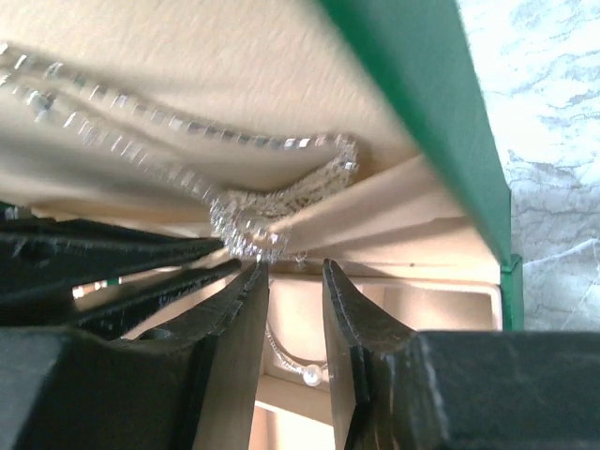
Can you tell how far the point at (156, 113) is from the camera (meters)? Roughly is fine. 0.08 meters
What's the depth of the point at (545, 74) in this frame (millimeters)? 164 millimeters
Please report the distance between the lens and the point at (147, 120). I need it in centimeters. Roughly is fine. 9 centimeters
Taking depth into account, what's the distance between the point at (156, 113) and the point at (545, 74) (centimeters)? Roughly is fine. 17 centimeters
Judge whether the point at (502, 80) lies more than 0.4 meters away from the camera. nope
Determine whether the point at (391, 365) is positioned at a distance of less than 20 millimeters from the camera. nope
